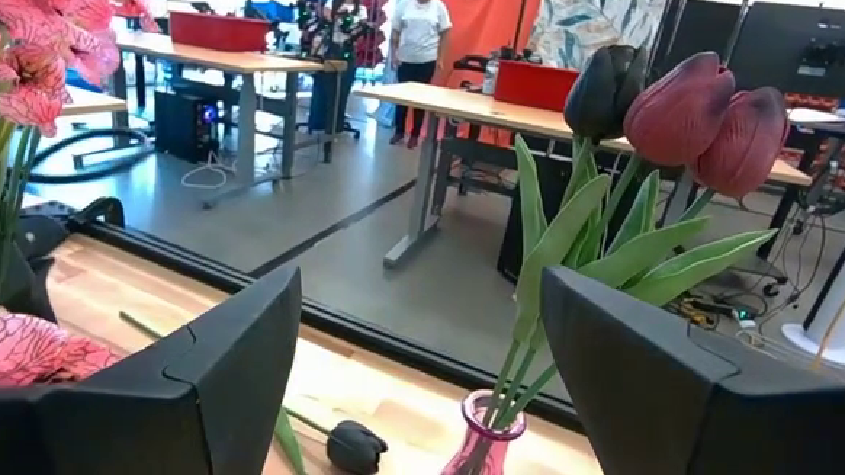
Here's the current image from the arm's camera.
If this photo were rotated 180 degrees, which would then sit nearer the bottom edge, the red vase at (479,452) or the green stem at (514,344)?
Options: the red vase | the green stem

the green stem

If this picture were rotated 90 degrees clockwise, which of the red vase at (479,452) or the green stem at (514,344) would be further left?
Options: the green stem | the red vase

the red vase

